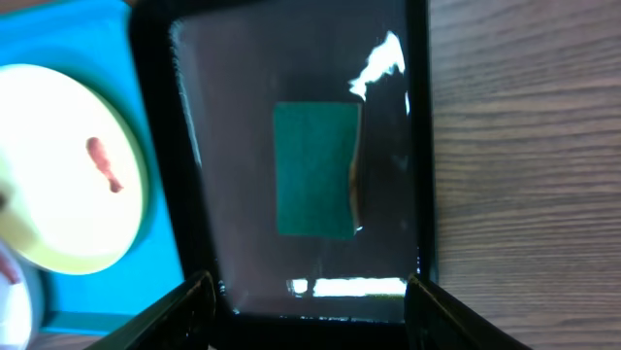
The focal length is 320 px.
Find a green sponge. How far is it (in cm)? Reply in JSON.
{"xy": [315, 125], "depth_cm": 20.4}
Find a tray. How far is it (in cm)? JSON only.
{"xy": [65, 35], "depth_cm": 26.1}
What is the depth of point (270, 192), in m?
0.253
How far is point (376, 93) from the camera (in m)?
0.216
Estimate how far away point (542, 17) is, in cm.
18.5
